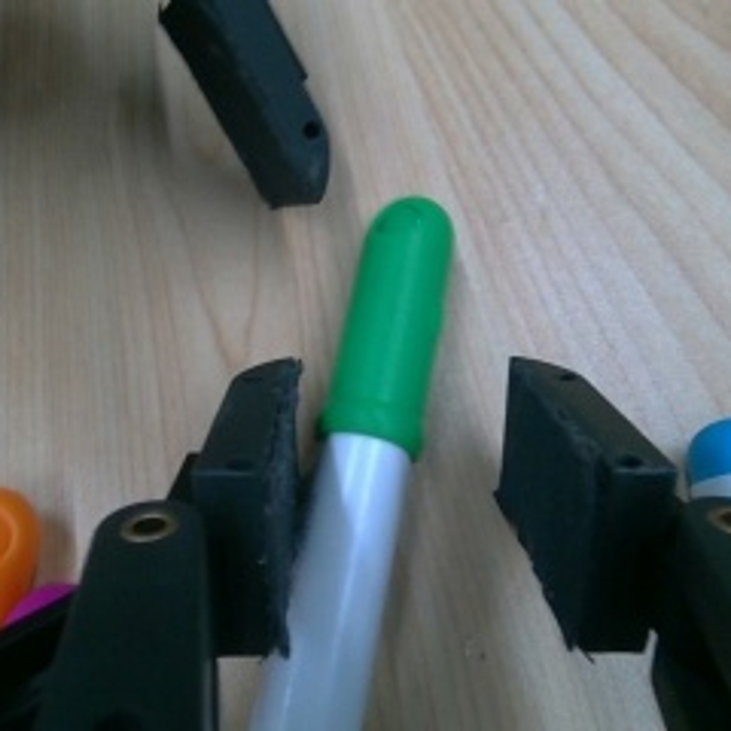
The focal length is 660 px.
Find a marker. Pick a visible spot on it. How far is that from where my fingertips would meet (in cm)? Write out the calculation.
Where the fingertips would meet: at (398, 404), depth ≈ 11.2 cm
Marker: at (312, 692), depth ≈ 8.5 cm
Ahead = object depth - fingertip depth = 8.5 - 11.2 = -2.7 cm
Right of the fingertips ≈ -1.3 cm
Down from the fingertips ≈ 3.6 cm
Total distance = √(ahead² + right² + down²) = √((-2.7)² + (-1.3)² + 3.6²) = 4.7 cm
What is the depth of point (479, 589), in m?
0.103
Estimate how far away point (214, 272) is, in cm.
12.8
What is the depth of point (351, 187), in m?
0.136
